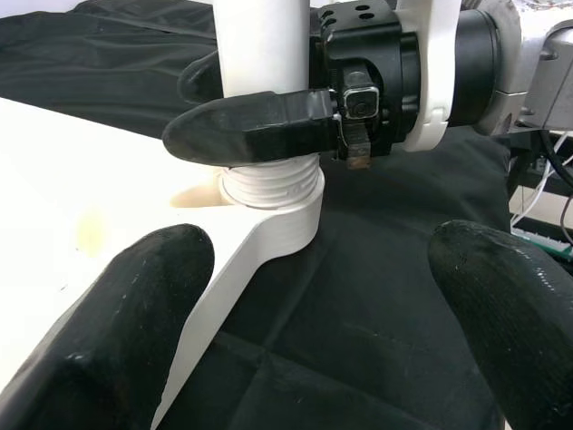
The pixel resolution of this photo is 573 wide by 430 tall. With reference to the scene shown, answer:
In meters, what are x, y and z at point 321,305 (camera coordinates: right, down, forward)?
(0.018, 0.047, 0.195)

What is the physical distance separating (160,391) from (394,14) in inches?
5.34

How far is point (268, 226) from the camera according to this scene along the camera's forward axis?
0.187m

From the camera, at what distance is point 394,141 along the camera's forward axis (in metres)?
0.149

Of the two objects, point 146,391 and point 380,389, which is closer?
point 146,391

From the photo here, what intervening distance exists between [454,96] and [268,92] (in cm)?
7.1

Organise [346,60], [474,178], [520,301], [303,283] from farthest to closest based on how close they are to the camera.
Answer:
[474,178] → [303,283] → [346,60] → [520,301]

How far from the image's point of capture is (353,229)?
23.2cm

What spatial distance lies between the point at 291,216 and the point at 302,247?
1.29 inches

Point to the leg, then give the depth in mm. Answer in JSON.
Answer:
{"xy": [262, 41], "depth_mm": 129}

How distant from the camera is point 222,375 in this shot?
0.555ft

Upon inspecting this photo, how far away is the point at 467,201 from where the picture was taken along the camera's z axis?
0.250 meters

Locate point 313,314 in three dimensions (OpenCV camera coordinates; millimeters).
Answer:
(14, 51, 191)

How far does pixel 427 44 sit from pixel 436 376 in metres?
0.138

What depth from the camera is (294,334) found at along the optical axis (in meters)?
0.183

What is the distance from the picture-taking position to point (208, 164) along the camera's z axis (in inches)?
5.90

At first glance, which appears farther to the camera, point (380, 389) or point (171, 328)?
point (380, 389)

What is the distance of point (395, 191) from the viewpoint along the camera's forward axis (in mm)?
257
